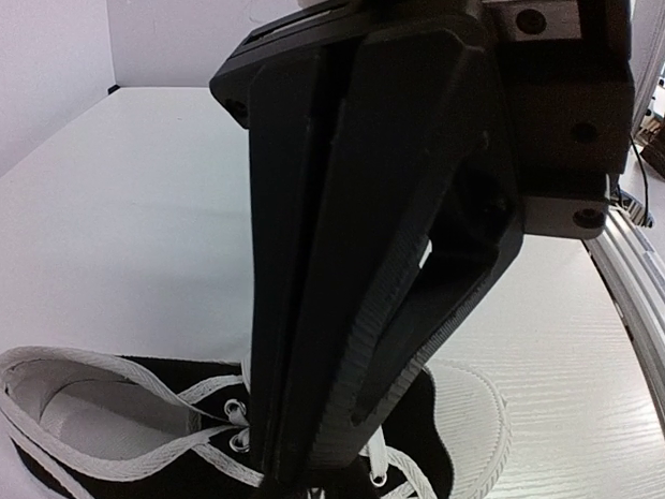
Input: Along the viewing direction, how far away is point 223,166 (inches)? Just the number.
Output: 14.6
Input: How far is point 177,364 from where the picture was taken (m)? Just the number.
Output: 0.133
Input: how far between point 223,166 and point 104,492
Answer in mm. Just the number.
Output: 331
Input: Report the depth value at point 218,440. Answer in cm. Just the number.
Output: 11.5
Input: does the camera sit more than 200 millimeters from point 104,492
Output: no
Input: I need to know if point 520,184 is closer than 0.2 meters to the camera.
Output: yes
